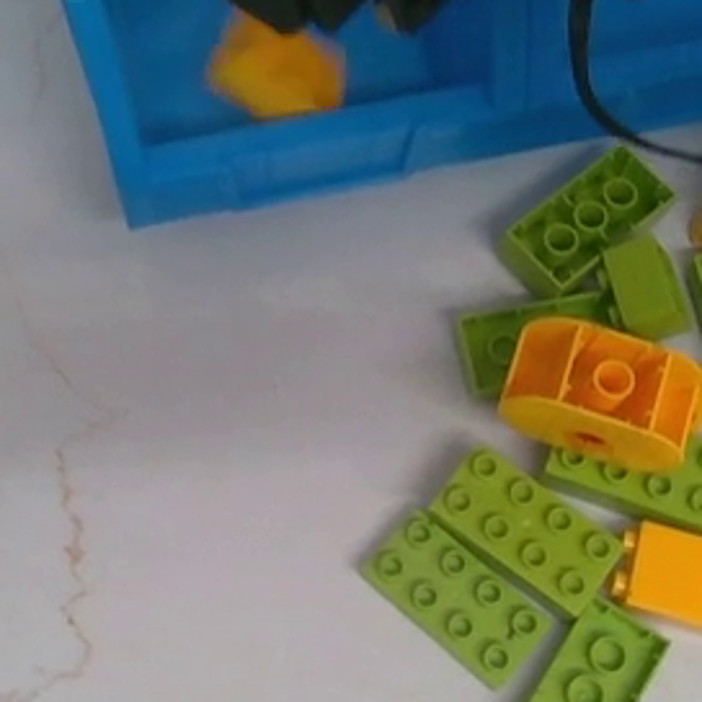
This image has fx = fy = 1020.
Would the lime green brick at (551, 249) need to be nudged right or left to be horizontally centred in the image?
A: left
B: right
A

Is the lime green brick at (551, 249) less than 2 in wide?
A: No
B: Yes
B

